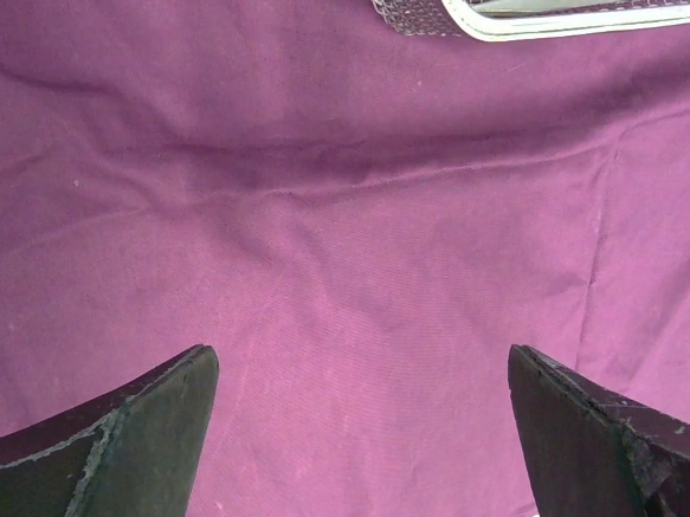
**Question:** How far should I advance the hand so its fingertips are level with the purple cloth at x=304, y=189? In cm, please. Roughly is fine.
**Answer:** 10cm

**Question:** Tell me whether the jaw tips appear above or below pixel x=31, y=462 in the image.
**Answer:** above

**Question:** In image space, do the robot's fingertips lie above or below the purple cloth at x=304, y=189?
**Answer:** below

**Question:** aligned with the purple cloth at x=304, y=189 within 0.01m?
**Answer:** nope

